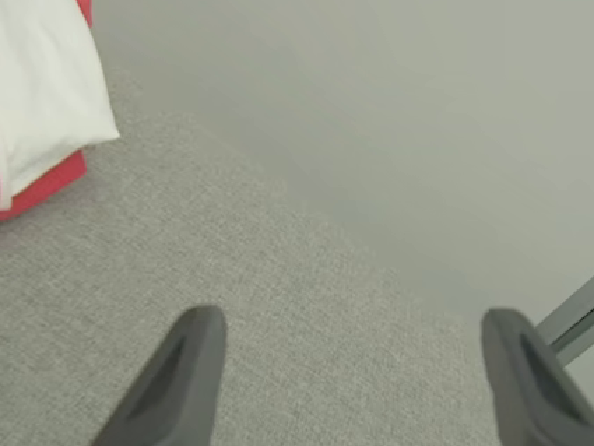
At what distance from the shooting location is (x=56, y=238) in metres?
0.28

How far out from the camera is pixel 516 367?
0.09m

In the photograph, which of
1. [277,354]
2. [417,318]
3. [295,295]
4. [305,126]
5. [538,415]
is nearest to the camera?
[538,415]

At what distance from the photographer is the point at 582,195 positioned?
66.7cm

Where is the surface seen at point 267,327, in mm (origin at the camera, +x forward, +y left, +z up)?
(305, 12, -47)

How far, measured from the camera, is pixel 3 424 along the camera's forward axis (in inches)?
8.23

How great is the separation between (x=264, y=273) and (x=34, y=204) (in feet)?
0.35

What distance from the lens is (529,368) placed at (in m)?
0.09

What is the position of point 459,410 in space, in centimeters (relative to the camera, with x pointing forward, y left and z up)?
(34.0, -8.3, -9.7)

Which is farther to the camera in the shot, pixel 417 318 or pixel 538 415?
pixel 417 318

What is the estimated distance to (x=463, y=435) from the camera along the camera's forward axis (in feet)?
1.06

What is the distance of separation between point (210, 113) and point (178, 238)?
45.0 centimetres

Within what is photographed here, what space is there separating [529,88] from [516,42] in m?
0.04

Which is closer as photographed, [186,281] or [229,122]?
[186,281]

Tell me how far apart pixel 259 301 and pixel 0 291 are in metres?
0.11

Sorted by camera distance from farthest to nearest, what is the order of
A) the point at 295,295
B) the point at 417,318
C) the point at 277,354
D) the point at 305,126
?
1. the point at 305,126
2. the point at 417,318
3. the point at 295,295
4. the point at 277,354

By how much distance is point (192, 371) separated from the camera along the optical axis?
0.298ft

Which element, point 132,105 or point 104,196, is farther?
point 132,105

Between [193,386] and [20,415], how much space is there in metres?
0.15

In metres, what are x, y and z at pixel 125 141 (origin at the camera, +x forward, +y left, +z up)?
(0.360, 0.085, 0.039)

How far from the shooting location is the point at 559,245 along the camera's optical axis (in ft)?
2.27

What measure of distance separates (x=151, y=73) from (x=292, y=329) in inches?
20.04

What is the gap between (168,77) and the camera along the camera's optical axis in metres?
0.75
